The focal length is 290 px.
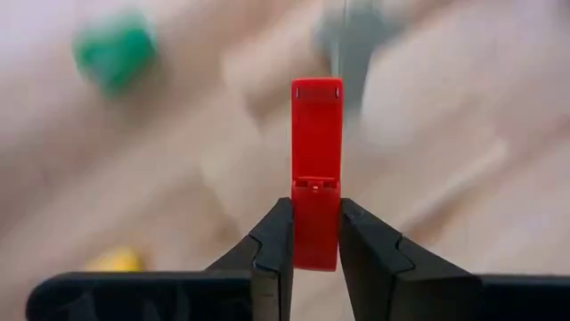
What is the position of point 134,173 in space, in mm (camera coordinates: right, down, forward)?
(-83, 5, 155)

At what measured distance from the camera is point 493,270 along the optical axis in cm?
17.2

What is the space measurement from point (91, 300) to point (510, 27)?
23.6 cm

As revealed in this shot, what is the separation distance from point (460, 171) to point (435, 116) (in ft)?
0.119

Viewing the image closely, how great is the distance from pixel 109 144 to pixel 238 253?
12.8 cm

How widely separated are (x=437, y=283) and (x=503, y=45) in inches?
7.65

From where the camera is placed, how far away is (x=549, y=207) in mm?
176

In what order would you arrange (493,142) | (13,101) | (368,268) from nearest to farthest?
(368,268) < (13,101) < (493,142)

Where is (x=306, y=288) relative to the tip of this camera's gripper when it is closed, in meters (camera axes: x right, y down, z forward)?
(0.001, 0.051, 0.053)

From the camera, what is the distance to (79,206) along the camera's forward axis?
152mm

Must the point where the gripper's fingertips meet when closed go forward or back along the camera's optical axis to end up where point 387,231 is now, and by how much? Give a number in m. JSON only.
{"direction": "back", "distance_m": 0.034}

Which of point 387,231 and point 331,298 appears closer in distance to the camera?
point 387,231

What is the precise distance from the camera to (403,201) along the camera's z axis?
0.168m

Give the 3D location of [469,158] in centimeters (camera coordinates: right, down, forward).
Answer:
(11.0, -0.3, 17.2)

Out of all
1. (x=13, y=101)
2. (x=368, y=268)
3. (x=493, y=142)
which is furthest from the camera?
(x=493, y=142)

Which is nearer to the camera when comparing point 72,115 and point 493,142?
point 72,115

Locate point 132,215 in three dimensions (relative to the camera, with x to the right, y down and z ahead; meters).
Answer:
(-0.084, 0.028, 0.155)

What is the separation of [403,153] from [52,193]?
0.194 meters

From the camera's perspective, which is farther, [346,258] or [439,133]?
[439,133]

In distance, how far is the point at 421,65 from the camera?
17.0cm

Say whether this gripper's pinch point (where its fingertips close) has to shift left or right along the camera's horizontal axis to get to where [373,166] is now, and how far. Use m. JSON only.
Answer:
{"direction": "right", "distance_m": 0.040}

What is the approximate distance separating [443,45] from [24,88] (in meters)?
0.236

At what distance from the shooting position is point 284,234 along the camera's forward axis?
73mm

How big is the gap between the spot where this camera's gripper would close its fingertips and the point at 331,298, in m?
0.080

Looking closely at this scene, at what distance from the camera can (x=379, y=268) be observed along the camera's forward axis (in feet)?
0.201

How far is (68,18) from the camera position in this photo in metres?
0.153

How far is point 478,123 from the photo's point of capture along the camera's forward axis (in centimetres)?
17.3
